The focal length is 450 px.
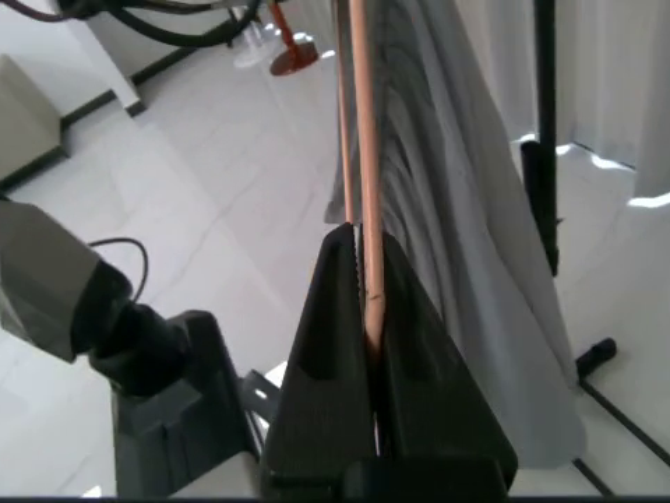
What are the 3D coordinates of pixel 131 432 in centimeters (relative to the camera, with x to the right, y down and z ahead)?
(-22.3, 19.8, 48.3)

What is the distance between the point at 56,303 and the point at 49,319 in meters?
0.015

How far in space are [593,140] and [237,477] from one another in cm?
156.6

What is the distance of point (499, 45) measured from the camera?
151.5 centimetres

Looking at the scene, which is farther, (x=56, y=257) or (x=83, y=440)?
(x=83, y=440)

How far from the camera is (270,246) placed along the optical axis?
72.17 inches

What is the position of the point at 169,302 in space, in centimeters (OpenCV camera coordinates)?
(-68.9, 21.0, 184.7)

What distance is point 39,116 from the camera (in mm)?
3214

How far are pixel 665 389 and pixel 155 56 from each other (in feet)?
13.143

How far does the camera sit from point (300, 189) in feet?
6.580

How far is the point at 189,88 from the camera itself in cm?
338.7

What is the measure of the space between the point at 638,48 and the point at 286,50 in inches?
94.85

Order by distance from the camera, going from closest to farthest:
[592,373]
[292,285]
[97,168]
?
[592,373] < [292,285] < [97,168]

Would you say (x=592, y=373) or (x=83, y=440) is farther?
(x=83, y=440)

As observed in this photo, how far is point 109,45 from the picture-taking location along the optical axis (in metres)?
3.488

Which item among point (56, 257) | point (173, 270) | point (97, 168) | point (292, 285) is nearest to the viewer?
point (56, 257)

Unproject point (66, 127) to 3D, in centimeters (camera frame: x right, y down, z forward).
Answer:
(-238.6, -109.7, 388.5)

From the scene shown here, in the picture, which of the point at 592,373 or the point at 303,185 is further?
the point at 303,185

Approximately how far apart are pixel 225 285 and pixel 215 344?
1.281m

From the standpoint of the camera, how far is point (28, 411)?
1712mm

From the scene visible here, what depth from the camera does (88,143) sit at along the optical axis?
3500 millimetres

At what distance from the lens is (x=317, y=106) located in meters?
2.439

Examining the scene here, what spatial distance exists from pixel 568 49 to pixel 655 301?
0.779m
